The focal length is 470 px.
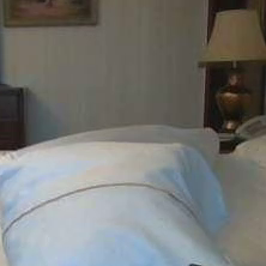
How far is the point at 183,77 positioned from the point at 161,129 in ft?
9.099

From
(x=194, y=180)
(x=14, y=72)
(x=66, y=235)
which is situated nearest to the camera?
(x=66, y=235)

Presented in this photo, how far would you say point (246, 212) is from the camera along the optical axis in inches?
54.07

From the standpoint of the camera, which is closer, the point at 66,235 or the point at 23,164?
the point at 66,235

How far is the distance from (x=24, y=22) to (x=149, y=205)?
3.551m

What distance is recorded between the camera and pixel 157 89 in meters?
4.140

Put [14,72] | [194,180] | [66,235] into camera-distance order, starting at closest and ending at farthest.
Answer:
1. [66,235]
2. [194,180]
3. [14,72]

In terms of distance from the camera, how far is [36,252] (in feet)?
2.011

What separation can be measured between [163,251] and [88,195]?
0.500 feet

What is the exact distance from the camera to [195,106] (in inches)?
165.51

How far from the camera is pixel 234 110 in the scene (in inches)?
114.94

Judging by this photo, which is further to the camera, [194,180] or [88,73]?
[88,73]

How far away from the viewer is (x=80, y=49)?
13.137ft

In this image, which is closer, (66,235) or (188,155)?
(66,235)

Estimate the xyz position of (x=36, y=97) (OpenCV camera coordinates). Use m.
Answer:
(-0.826, -0.302, 3.991)

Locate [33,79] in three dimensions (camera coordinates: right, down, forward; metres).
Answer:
(-0.841, -0.452, 3.970)

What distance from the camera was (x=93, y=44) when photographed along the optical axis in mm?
4016

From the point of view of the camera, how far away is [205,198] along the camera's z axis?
2.886 ft

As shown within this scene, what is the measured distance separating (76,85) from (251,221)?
2920 mm

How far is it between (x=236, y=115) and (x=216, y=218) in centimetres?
207.8

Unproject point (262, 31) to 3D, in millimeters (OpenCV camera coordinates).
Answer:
(774, -610, 3076)

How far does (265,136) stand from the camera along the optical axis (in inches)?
87.82

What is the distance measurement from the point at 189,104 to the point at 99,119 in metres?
0.778
